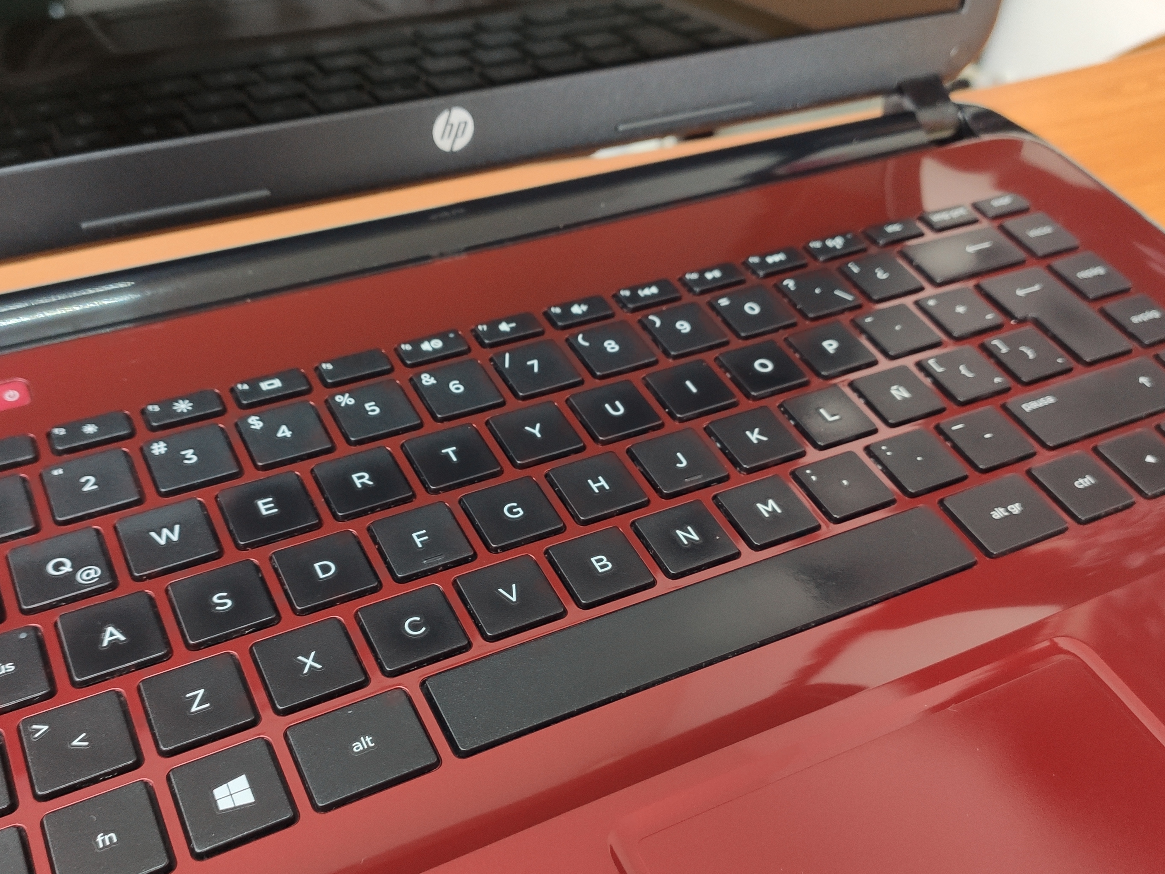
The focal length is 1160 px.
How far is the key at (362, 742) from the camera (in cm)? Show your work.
Endpoints: (300, 771), (422, 725)
Actual span ≈ 2.1 cm
Apparent span = sqrt((422 - 300)^2 + (771 - 725)^2) = 130 px
Distance from the camera = focal length * actual span / apparent span = 1160 * 2.1 / 130 = 18.7 cm
